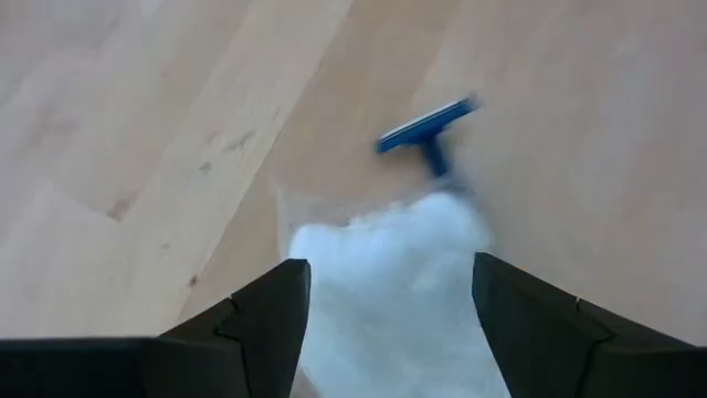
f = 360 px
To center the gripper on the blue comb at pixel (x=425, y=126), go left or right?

right

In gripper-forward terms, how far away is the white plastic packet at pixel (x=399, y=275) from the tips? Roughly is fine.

1 cm

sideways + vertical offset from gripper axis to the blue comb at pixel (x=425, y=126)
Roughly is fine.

right 2 cm; up 4 cm

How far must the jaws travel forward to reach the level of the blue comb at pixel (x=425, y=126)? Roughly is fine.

5 cm

